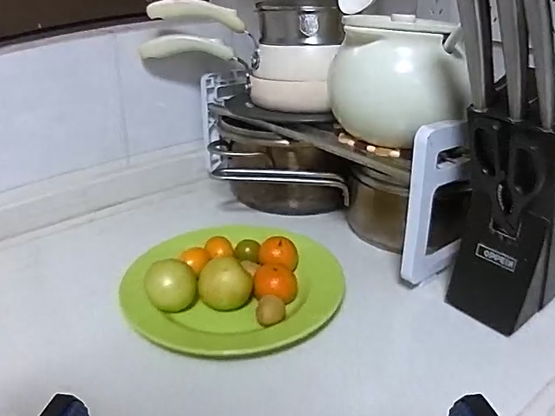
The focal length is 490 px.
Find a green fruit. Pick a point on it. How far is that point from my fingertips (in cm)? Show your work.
Where the fingertips would meet: pixel (272, 392), depth ≈ 12.9 cm
Green fruit: pixel (166, 283), depth ≈ 43.9 cm
Forward = object depth - fingertip depth = 43.9 - 12.9 = 31.0 cm
Right of the fingertips ≈ -9.3 cm
Down from the fingertips ≈ -1.4 cm
Distance = √(forward² + right² + down²) = √(31.0² + (-9.3)² + (-1.4)²) = 32.4 cm
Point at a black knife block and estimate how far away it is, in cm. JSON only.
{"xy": [504, 280], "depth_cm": 40.8}
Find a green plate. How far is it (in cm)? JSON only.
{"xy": [202, 330], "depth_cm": 43.7}
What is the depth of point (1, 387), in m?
0.37
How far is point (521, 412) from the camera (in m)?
0.34
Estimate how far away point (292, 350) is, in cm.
41.9
